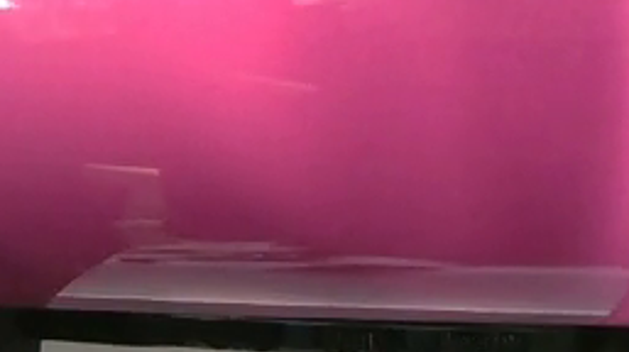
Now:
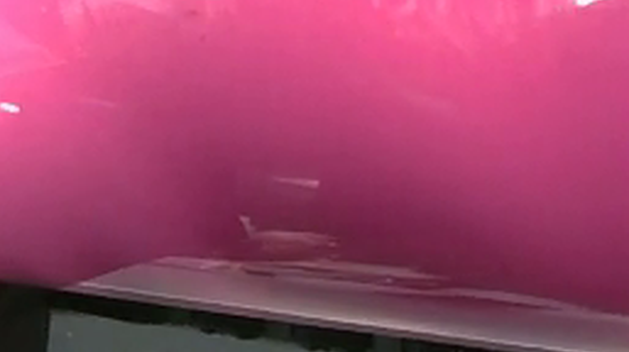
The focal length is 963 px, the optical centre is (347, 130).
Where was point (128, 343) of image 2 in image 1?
out of view
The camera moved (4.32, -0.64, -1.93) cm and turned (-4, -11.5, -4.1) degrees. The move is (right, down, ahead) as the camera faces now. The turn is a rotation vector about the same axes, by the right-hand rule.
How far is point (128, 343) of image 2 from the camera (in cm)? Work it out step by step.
Same point in image 1: out of view, so can't triangulate
Depth ≈ 35.7 cm
